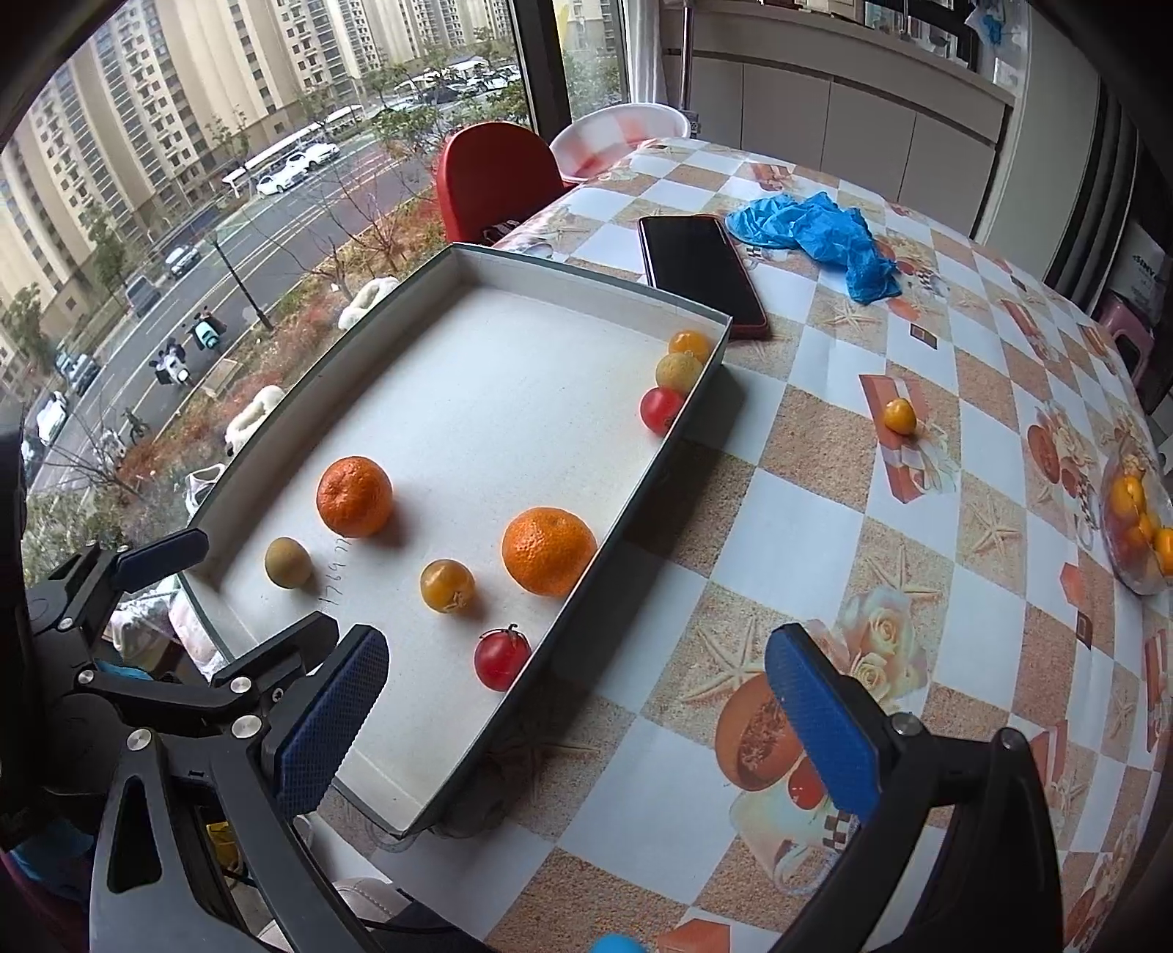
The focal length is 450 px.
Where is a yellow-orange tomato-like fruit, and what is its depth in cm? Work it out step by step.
Pixel: (446, 580)
Edges: (447, 559), (447, 612)
Size in pixels = 612 − 559 = 53 px
Actual size ≈ 2.2 cm
Distance = focal length × actual size / size in pixels = 450 × 2.2 / 53 = 18.7 cm
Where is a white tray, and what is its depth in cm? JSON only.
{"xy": [495, 385], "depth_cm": 25.4}
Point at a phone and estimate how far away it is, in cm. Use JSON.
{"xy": [690, 256], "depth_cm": 29.9}
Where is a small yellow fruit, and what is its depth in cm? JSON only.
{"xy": [678, 372], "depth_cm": 22.0}
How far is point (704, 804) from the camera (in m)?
0.145
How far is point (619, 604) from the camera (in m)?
0.191
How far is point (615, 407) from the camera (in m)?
0.239
